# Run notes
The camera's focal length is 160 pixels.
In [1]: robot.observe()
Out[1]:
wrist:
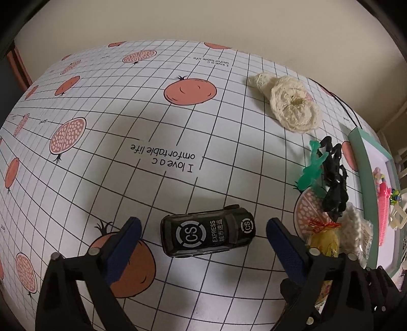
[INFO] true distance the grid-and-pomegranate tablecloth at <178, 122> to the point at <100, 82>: 18.6 centimeters
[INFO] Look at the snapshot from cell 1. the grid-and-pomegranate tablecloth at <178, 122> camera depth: 16.3 centimeters
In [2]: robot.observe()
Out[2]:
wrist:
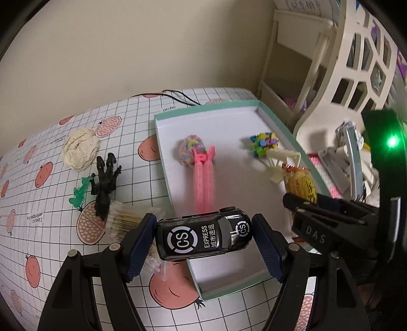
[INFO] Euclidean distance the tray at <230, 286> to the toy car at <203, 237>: 11.2 centimeters
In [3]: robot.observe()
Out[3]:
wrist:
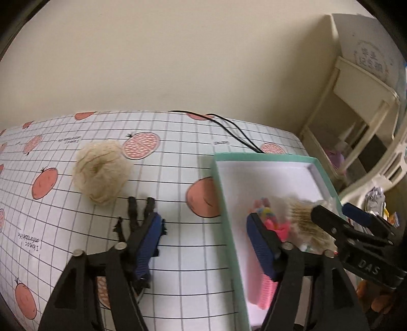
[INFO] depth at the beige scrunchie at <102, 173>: 15.9 centimeters
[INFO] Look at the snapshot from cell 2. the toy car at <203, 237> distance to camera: 9.2 centimeters
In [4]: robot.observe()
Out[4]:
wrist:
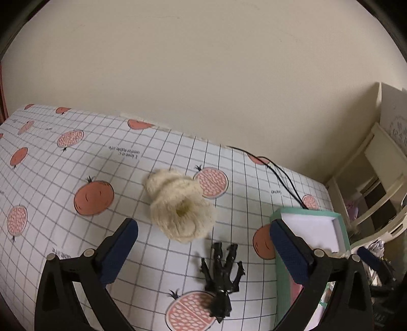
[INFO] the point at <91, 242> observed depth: 15.5 centimeters
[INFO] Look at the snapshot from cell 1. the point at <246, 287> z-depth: 10.4 centimeters
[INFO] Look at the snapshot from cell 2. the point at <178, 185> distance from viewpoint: 21.9 centimeters
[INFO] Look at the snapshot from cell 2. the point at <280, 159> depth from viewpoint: 20.5 centimeters
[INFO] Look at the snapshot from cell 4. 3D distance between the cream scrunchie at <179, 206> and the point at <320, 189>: 41.0 centimeters
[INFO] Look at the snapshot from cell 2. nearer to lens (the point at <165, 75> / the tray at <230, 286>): the tray at <230, 286>
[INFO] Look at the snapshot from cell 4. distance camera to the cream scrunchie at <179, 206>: 19.7 centimeters
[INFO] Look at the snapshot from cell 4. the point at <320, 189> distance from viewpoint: 36.4 centimeters
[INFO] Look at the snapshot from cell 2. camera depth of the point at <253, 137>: 24.5 centimeters
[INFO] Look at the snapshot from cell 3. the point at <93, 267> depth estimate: 5.8 centimeters
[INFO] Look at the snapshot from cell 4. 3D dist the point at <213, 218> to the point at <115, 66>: 41.6 centimeters
